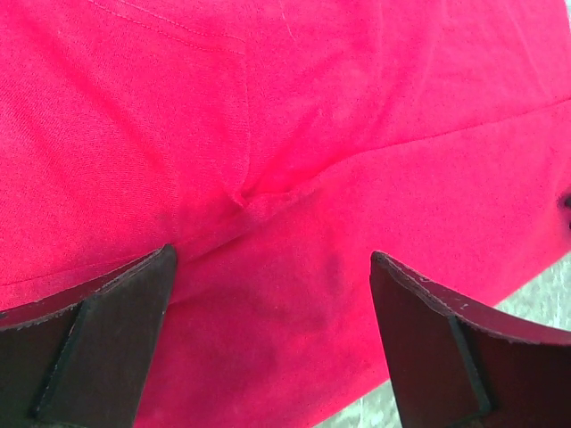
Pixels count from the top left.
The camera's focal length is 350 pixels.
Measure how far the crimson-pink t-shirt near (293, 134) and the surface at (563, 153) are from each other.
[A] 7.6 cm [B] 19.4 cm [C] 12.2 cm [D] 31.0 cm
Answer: D
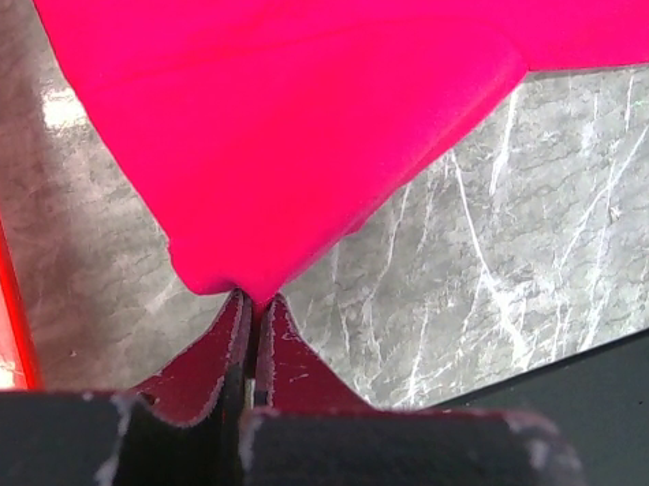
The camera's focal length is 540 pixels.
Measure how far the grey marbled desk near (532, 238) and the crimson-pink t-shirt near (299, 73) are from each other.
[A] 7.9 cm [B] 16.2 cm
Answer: B
